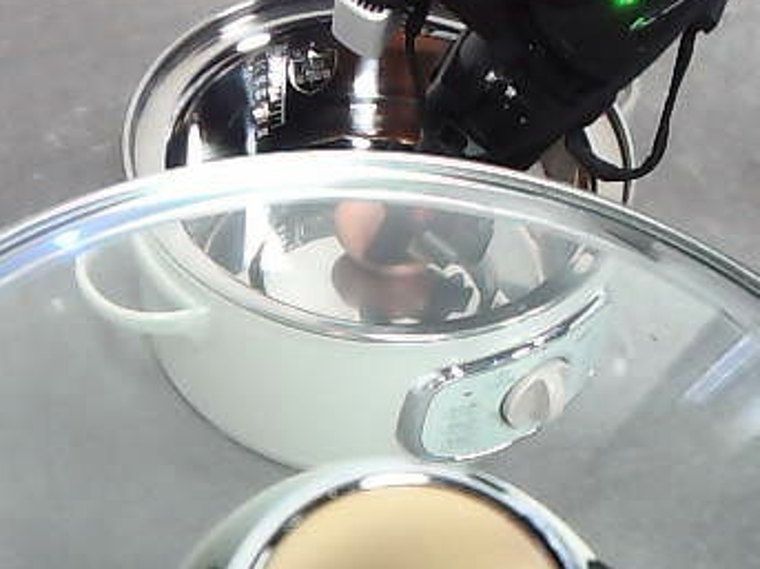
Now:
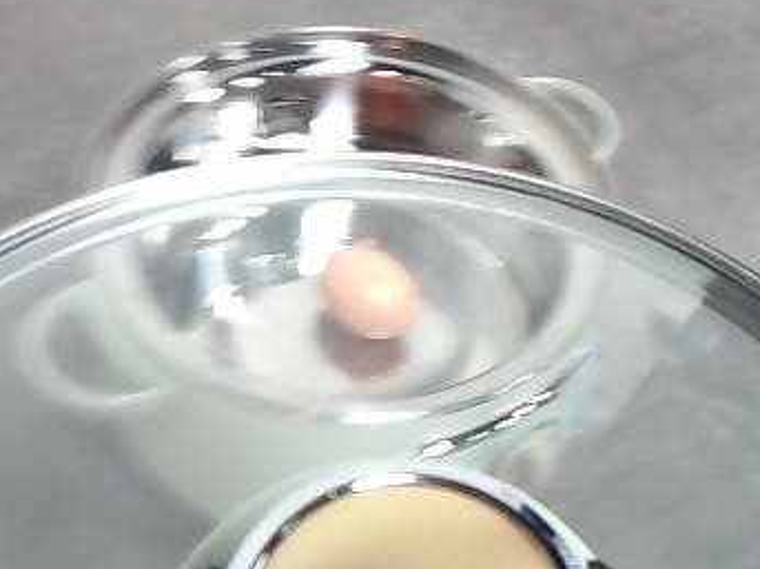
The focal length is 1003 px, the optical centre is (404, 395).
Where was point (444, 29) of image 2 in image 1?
hidden
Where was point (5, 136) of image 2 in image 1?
[60, 91]
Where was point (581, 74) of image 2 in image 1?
hidden
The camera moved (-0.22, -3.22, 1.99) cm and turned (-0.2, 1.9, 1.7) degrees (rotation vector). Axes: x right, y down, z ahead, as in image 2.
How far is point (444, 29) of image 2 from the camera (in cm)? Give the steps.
Match in image 1: hidden, so can't triangulate
Estimated depth: about 73.3 cm
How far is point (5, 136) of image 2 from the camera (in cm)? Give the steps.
Match in image 1: (60, 91)
Lens distortion: small
With the camera's turn undone = (60, 91) rotated by (0.2, -1.9, -1.7) degrees = (13, 94)
Disparity in y = 94 - 136 = -42 px
Pixels from centre = 94 - 395 = -301 px
Depth = (focal length * move down - pixels from centre * move ahead) / disparity = (1003 * (-3.22) - (-301) * 1.99) / (-42) = (-3229.66 - (-598.99)) / (-42) = -2630.67 / (-42) = 62.6 cm
